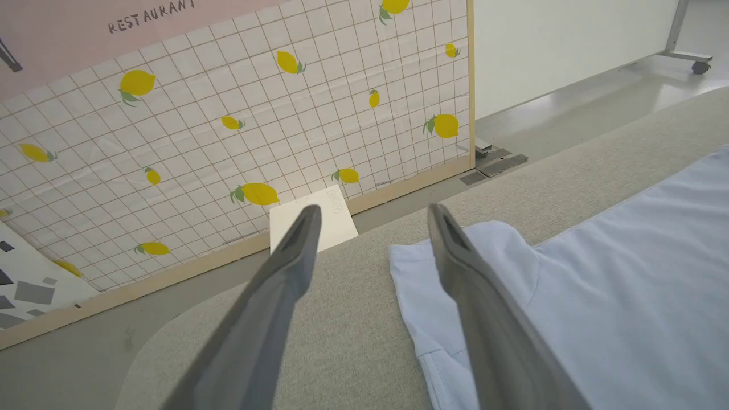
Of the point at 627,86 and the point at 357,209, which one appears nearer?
the point at 357,209

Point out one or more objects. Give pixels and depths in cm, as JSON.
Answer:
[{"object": "lemon-tiled wall", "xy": [227, 113], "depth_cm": 65.8}]

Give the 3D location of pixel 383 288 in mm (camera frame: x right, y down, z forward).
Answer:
(22, 98, 287)

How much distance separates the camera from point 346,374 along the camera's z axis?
229 mm

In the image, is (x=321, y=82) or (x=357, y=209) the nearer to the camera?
(x=321, y=82)

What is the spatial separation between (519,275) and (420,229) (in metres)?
0.120

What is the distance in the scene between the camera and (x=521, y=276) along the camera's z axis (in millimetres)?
255

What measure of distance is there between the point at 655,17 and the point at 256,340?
1.791 metres

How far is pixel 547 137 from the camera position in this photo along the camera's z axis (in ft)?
3.405

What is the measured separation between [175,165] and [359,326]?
2.165 ft

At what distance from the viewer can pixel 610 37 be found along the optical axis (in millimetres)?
1067

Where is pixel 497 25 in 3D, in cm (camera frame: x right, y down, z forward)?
(45.1, -56.2, 90.8)

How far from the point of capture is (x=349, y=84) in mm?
707

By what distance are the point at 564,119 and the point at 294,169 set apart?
1.079 m

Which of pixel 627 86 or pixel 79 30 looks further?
pixel 627 86

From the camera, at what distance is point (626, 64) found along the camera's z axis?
1163 mm

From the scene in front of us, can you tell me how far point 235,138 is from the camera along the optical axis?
69.4 cm

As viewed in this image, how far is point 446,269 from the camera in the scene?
0.276 feet
